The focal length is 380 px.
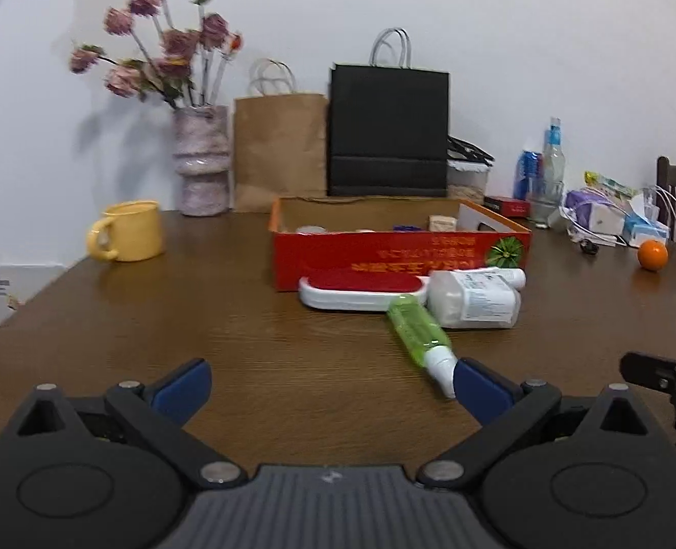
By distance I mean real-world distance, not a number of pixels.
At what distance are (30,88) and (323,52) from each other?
839 mm

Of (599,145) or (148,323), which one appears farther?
(599,145)

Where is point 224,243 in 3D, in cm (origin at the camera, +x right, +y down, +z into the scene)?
(-18.8, -5.2, 61.1)

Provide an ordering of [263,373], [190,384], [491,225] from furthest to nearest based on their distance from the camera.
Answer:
1. [491,225]
2. [263,373]
3. [190,384]

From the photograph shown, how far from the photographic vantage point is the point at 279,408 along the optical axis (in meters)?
0.26

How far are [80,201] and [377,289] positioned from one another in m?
0.90

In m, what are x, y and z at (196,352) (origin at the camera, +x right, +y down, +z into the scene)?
(-0.126, 0.069, 0.317)

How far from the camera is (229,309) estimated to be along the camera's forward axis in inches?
15.55

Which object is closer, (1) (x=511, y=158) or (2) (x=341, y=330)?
(2) (x=341, y=330)

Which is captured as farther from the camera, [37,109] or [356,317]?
[37,109]

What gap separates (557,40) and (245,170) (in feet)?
2.97

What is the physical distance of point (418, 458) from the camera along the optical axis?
0.706 ft

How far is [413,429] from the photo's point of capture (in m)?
0.24

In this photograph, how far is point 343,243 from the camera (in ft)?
1.37

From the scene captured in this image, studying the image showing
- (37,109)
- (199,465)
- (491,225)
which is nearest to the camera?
(199,465)

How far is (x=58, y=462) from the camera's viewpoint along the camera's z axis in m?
0.05

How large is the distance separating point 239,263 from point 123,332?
0.22m

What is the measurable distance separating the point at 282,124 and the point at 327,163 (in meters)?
0.13

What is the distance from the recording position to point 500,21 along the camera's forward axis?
0.75 m

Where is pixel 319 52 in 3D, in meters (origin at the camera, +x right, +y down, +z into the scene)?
(-0.042, -0.511, 0.772)

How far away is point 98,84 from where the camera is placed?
2.448 feet

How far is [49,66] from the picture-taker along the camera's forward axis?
69.8 centimetres

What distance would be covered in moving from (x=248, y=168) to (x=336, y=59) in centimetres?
32.7
